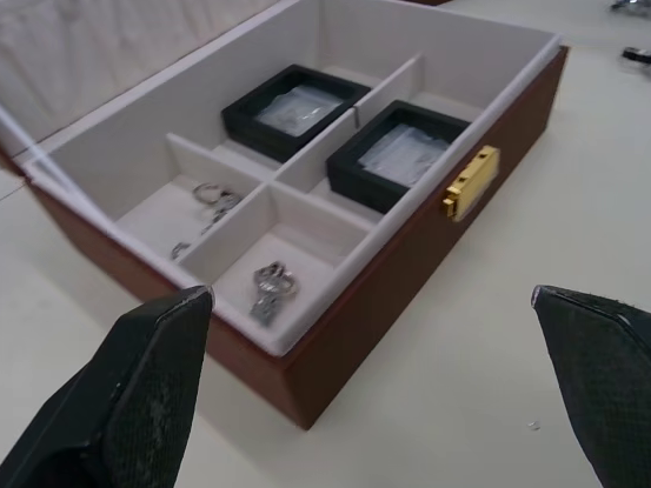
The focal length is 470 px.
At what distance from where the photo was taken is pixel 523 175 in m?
0.25

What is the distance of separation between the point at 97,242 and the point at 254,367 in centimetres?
9.3

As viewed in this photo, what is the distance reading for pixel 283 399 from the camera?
0.16 metres

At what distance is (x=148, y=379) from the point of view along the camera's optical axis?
67 mm

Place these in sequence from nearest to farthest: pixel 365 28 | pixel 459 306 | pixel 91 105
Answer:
pixel 459 306 → pixel 91 105 → pixel 365 28

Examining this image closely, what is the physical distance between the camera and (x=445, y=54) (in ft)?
0.91

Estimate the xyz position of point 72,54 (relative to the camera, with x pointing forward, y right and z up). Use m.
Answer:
(0.237, -0.128, 0.096)

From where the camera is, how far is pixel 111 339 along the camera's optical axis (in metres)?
0.07

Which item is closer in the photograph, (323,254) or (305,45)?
(323,254)

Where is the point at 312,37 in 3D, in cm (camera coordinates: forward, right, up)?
(31.5, -0.9, 14.0)

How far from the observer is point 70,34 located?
234 mm

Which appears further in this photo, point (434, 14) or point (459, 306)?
point (434, 14)

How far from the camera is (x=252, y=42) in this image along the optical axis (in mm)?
284

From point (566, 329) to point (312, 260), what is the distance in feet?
0.48

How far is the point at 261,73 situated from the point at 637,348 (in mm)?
274

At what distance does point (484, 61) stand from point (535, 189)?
0.08 meters

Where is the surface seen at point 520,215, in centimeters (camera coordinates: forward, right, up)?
(23.3, 9.9, 1.4)

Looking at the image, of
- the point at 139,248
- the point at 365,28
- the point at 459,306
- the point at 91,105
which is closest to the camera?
the point at 139,248

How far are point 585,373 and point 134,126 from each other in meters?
0.24

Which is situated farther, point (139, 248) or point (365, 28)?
point (365, 28)

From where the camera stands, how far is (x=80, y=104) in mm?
244

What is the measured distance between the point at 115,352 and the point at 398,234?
11.8cm

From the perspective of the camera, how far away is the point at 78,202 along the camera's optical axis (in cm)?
18.9
